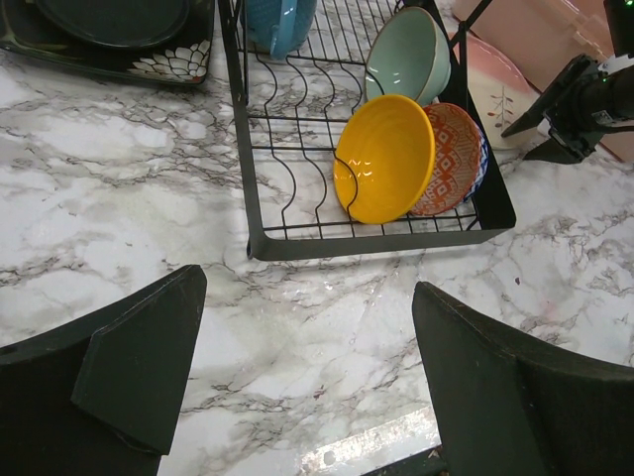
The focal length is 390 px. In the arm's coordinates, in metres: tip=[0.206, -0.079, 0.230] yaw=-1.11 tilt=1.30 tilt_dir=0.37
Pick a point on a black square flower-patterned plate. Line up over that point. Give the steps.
Black square flower-patterned plate: pixel (174, 61)
Where the gripper would land: (232, 359)
Error right in the image ≈ -0.091 m
Error up in the image ≈ 0.301 m
Image right, in the arm's axes = (cos(yaw), sin(yaw)) = (cos(-1.11), sin(-1.11)) = (0.445, -0.896)
Image up, in the arm's axes = (-sin(yaw), cos(yaw)) = (0.896, 0.445)
Move = error right × image right + error up × image up = -0.091 × (0.445, -0.896) + 0.301 × (0.896, 0.445) = (0.229, 0.215) m
Goal = tip + move = (0.206, -0.079) + (0.229, 0.215) = (0.435, 0.136) m
Length of the move = √(0.229² + 0.215²) = 0.314 m
Lined up already (within 0.02 m)? 0.314 ≥ 0.02, so no
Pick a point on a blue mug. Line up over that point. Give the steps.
Blue mug: pixel (278, 24)
Where the gripper would land: (232, 359)
Error right in the image ≈ 0.008 m
Error up in the image ≈ 0.314 m
Image right, in the arm's axes = (cos(yaw), sin(yaw)) = (cos(-1.11), sin(-1.11)) = (0.445, -0.896)
Image up, in the arm's axes = (-sin(yaw), cos(yaw)) = (0.896, 0.445)
Move = error right × image right + error up × image up = 0.008 × (0.445, -0.896) + 0.314 × (0.896, 0.445) = (0.285, 0.133) m
Goal = tip + move = (0.206, -0.079) + (0.285, 0.133) = (0.491, 0.054) m
Length of the move = √(0.285² + 0.133²) = 0.315 m
Lined up already (within 0.02 m)? 0.315 ≥ 0.02, so no
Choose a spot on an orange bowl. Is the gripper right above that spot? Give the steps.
Orange bowl: pixel (457, 133)
Where the gripper would land: (232, 359)
Error right in the image ≈ 0.193 m
Error up in the image ≈ 0.215 m
Image right, in the arm's axes = (cos(yaw), sin(yaw)) = (cos(-1.11), sin(-1.11)) = (0.445, -0.896)
Image up, in the arm's axes = (-sin(yaw), cos(yaw)) = (0.896, 0.445)
Move = error right × image right + error up × image up = 0.193 × (0.445, -0.896) + 0.215 × (0.896, 0.445) = (0.279, -0.077) m
Goal = tip + move = (0.206, -0.079) + (0.279, -0.077) = (0.485, -0.156) m
Length of the move = √(0.279² + (-0.077)²) = 0.289 m
Lined up (within 0.02 m)? 0.289 ≥ 0.02, so no
